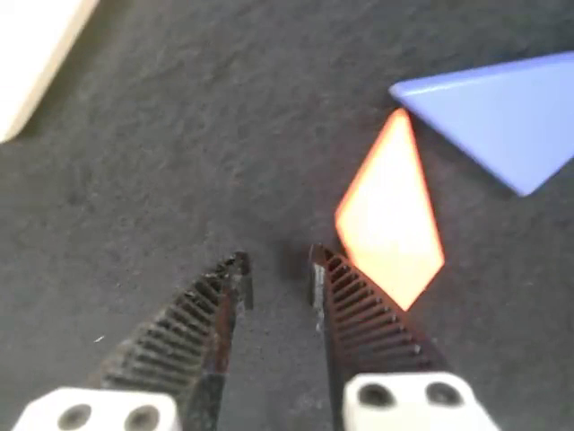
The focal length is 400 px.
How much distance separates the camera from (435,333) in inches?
5.90

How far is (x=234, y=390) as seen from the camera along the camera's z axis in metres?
0.173

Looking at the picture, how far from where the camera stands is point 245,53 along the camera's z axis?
0.111 m

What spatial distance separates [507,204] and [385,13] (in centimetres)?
6.7

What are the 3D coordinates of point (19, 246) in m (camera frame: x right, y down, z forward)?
(-0.101, 0.011, 0.147)

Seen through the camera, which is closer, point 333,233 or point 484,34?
point 484,34

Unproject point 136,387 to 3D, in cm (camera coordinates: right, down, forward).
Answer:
(-3.1, 3.3, 7.9)

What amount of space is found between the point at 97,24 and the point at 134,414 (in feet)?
0.326

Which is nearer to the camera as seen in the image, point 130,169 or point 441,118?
point 441,118

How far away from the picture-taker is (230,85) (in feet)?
0.379

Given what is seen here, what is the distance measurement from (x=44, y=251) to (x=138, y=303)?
0.038 metres

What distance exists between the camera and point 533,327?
0.475ft

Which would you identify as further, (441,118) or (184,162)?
(184,162)

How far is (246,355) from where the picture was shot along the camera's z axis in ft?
0.535

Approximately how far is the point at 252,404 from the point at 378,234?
102mm

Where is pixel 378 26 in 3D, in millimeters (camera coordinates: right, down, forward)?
(21, -49, 106)

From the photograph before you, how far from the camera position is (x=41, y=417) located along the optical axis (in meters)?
0.071

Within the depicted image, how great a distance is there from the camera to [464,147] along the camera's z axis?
0.361 ft

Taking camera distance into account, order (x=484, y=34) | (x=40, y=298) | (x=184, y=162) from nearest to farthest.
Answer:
1. (x=484, y=34)
2. (x=184, y=162)
3. (x=40, y=298)

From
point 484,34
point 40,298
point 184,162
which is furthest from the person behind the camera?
point 40,298

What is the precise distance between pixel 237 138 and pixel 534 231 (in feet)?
0.320

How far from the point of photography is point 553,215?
0.125m
